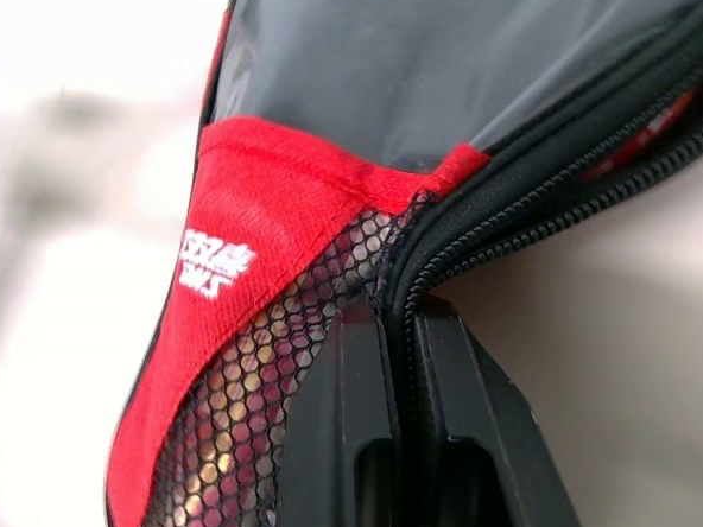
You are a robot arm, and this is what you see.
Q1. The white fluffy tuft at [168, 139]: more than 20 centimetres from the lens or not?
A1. white fluffy tuft not found

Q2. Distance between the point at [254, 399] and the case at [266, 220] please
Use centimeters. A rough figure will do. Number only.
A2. 4

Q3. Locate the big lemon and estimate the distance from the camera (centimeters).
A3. no big lemon in view

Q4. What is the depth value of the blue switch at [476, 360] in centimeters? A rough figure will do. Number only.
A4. not in view

